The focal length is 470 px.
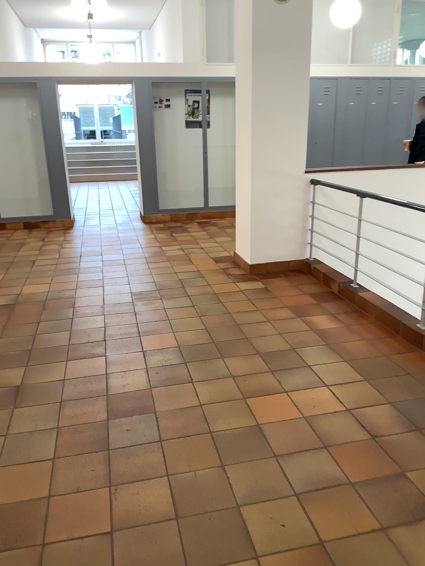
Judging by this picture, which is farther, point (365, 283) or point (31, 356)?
point (365, 283)

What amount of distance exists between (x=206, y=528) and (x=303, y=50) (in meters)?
4.09

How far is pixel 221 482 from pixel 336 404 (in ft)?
2.83

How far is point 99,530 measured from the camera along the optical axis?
1.82 m

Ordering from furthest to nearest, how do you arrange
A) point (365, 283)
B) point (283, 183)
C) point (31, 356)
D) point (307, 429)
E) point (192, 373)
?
point (283, 183)
point (365, 283)
point (31, 356)
point (192, 373)
point (307, 429)

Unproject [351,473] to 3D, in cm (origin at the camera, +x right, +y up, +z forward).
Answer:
(62, -87, 208)

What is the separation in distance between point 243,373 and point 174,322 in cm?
96

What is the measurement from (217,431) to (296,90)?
11.0 ft

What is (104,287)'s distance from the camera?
4527 mm

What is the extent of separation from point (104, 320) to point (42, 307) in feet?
2.17

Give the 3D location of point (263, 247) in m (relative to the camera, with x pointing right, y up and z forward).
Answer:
(0.53, 0.30, 4.84)

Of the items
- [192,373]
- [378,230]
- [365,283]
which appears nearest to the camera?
[192,373]

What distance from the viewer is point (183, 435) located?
7.76 feet

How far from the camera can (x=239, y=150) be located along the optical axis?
15.1 feet

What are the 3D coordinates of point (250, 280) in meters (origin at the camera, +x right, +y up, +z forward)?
(0.38, -0.04, 4.61)

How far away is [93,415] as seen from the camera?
8.33ft

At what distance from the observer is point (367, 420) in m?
2.45

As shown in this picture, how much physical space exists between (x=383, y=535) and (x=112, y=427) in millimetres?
1350

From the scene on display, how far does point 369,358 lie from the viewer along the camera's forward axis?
122 inches

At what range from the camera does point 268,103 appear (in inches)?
175

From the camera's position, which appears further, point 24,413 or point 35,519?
point 24,413

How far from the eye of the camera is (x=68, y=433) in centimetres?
239

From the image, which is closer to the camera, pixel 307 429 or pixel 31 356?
pixel 307 429
